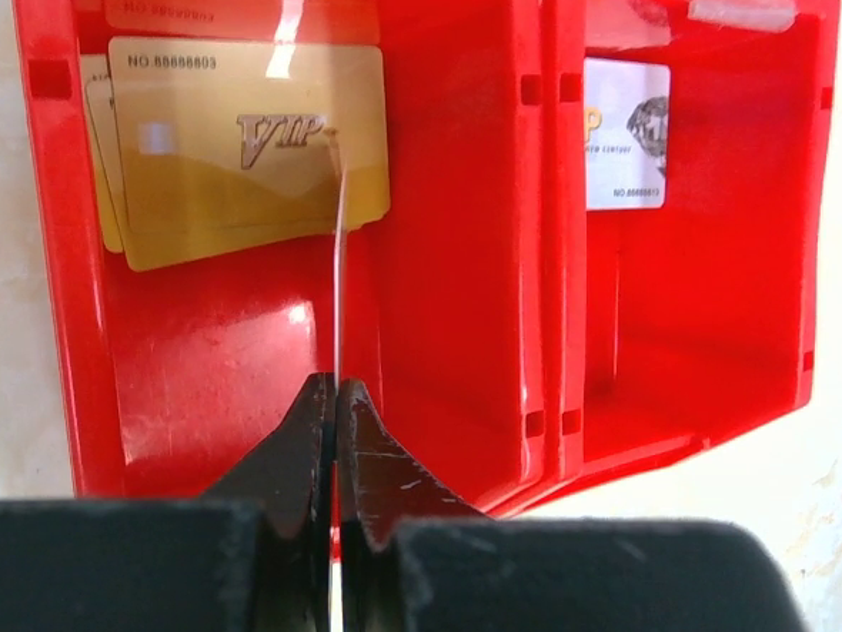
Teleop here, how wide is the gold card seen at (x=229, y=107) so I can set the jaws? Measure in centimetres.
around 5.4 cm

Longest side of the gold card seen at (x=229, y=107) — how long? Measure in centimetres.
around 8.4 cm

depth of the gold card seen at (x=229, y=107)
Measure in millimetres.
around 180 mm

